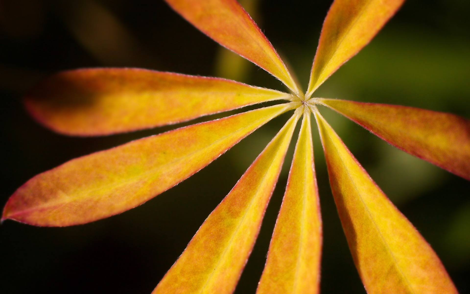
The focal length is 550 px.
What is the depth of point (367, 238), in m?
0.074
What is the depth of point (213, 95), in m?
0.073
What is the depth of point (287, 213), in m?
0.075
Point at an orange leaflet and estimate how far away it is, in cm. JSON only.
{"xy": [129, 170], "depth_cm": 7.3}
